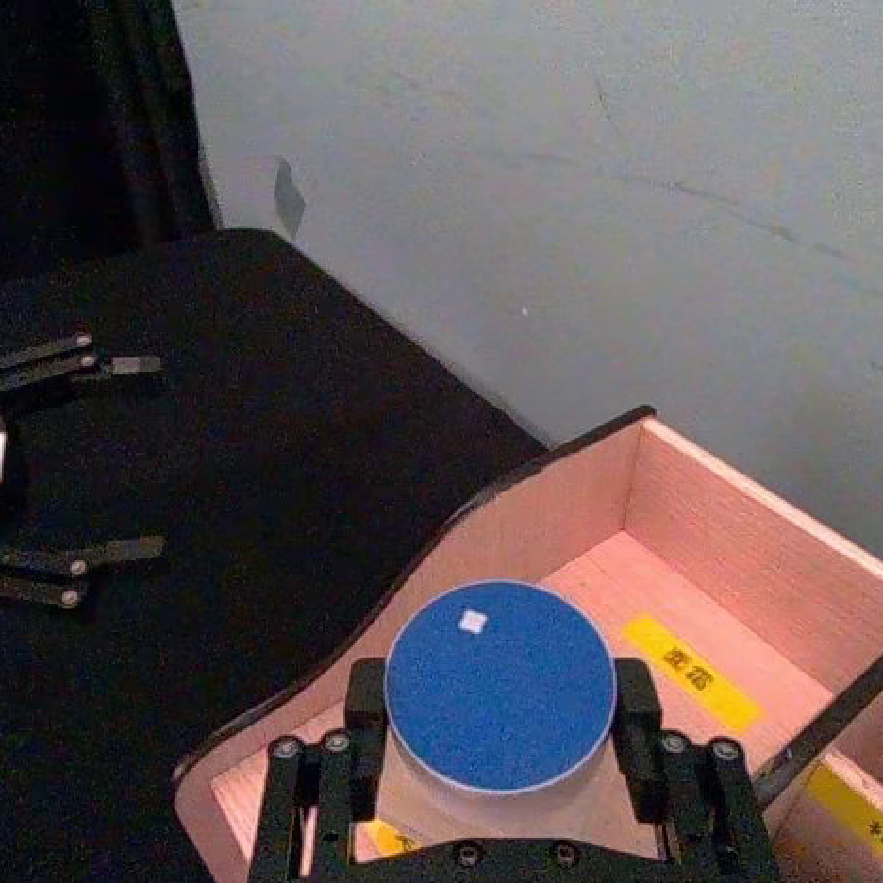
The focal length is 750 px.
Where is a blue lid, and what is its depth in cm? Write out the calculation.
Position in the image: (499, 685)
Opposite edges: (385, 694), (615, 681)
Span in pixels = √((615 − 385)² + (694 − 681)²) = 230 px
True span ≈ 4.6 cm
Depth = focal length × true span / span in pixels = 750 × 4.6 / 230 = 15.0 cm
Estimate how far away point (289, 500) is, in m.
0.434
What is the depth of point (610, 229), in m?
0.359
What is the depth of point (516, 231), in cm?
42.0
